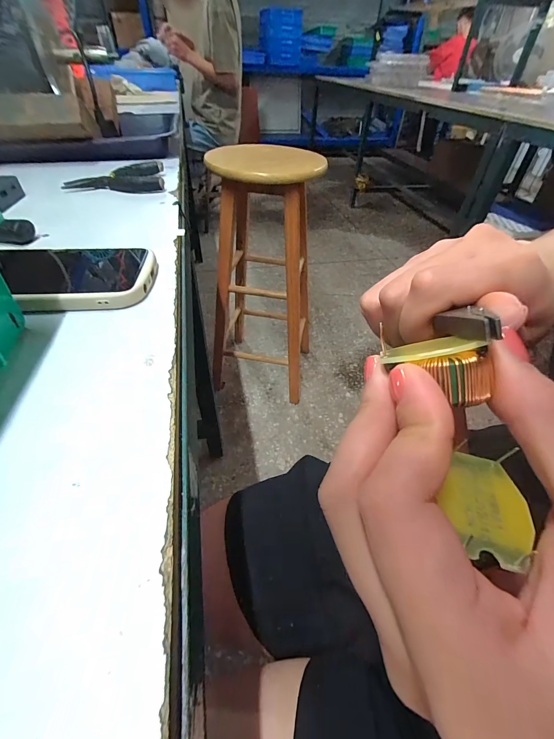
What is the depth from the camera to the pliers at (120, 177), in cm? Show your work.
Edges: (61, 186), (163, 180)
True size parallel to the image plane ≈ 13.9 cm
Apparent size = √((163 - 61)² + (186 - 180)²) = 102 px
Focal length ≈ 320 px
Depth = focal length · true size / apparent size = 320 · 13.9 / 102 = 43.6 cm
